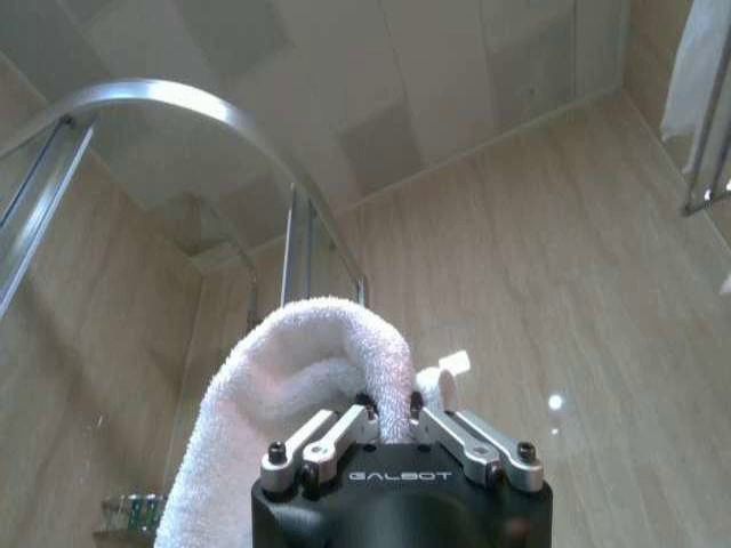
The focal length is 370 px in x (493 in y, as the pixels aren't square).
Please compare pixel column 698, row 193 and pixel column 399, row 42 and say which is nearer to the camera. Return JSON.
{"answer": "pixel column 698, row 193"}
How much is the distance from pixel column 399, row 42 to pixel column 547, row 192 in cm? Return JSON.
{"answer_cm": 62.7}
Of the two, pixel column 666, row 83 and pixel column 77, row 105, which one is farther back? Return JSON.
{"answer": "pixel column 666, row 83"}
From where this photo was taken, how far away is pixel column 586, row 93 in cm? Return JSON.
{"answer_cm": 132.9}
What depth would a depth sensor at the camera report for pixel column 366, row 98 in cm? Return JSON.
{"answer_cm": 130.4}
Say the depth of pixel column 547, row 192. [cm] Return JSON.
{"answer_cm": 126.5}
